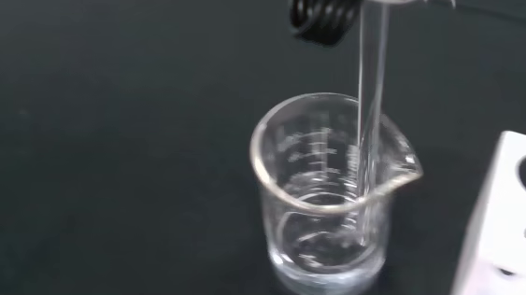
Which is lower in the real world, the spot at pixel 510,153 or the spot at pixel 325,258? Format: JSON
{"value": "spot at pixel 325,258"}

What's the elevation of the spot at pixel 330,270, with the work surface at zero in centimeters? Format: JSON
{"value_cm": 3.8}

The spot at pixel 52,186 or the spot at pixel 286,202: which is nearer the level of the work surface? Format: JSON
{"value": "spot at pixel 52,186"}

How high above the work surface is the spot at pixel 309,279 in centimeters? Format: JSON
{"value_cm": 2.5}

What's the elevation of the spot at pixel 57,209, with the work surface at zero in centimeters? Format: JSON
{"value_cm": 0.0}

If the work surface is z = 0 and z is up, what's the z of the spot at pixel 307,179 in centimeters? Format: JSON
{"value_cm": 3.3}

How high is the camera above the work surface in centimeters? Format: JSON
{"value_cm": 29.7}

